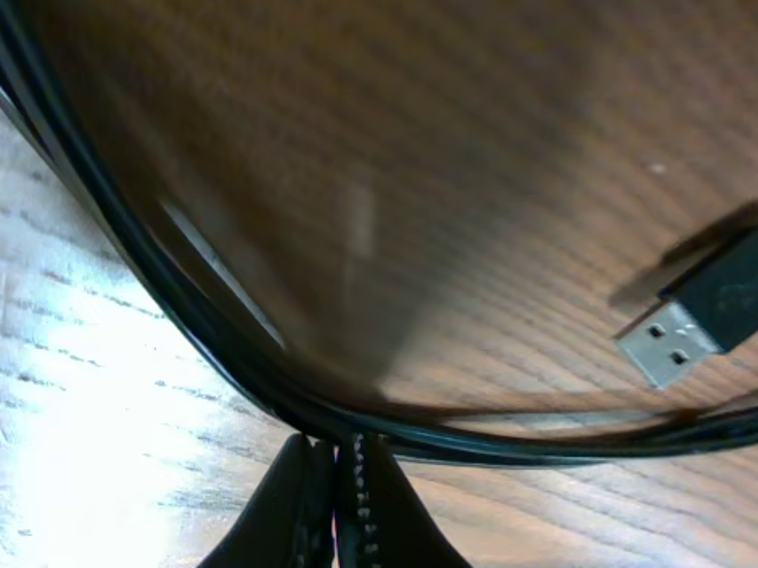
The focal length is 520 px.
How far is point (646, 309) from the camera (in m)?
0.106
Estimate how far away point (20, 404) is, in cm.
9.2
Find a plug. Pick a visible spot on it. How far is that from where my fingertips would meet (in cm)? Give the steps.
Where the fingertips would meet: at (329, 464), depth ≈ 9.5 cm
Plug: at (752, 279), depth ≈ 9.3 cm
Ahead = object depth - fingertip depth = 9.3 - 9.5 = -0.2 cm
Right of the fingertips ≈ 7.6 cm
Down from the fingertips ≈ -3.4 cm
Distance = √(ahead² + right² + down²) = √((-0.2)² + 7.6² + (-3.4)²) = 8.3 cm
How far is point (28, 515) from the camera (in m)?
0.109
